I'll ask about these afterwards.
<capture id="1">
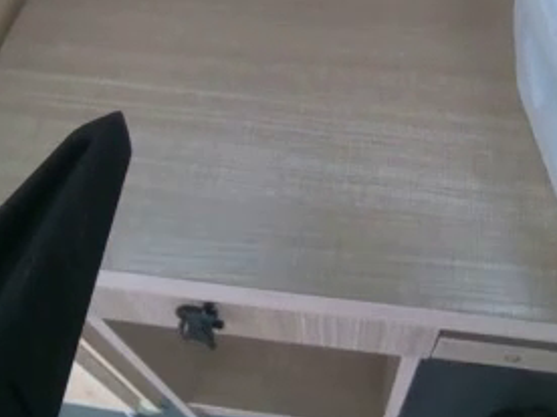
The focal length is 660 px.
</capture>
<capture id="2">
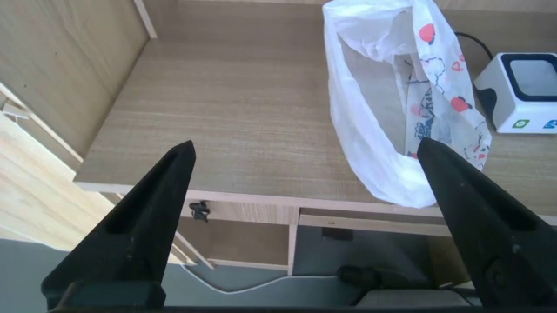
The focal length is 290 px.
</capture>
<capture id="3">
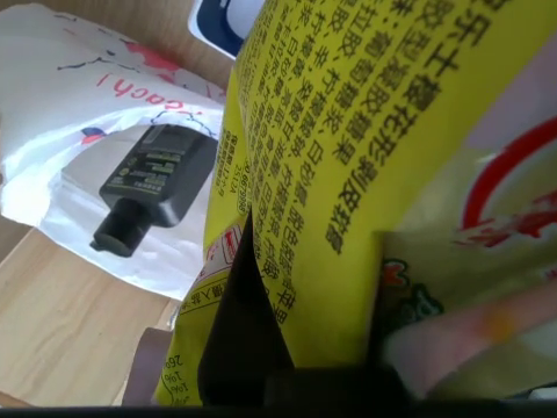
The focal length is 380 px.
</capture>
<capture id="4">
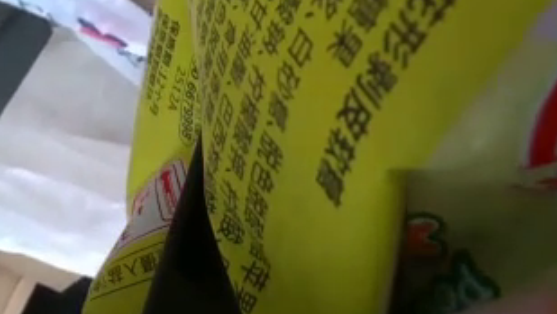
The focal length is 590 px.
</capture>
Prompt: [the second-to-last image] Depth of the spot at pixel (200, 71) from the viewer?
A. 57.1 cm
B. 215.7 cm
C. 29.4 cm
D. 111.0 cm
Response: C

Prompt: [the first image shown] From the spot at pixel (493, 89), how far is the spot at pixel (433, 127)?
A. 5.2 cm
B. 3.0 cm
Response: A

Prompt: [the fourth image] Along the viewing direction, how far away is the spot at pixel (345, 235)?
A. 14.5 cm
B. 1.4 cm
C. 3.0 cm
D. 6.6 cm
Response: D

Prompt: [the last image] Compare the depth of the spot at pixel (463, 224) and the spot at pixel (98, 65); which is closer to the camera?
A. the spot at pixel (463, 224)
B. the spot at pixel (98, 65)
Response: A

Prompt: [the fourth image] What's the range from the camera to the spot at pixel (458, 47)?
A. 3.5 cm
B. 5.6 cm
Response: B

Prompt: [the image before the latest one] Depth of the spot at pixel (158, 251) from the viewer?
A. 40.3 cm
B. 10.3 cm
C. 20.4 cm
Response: A

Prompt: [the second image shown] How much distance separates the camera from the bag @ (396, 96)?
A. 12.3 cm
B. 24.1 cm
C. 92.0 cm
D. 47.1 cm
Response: D

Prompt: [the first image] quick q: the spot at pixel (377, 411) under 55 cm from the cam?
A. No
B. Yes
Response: A

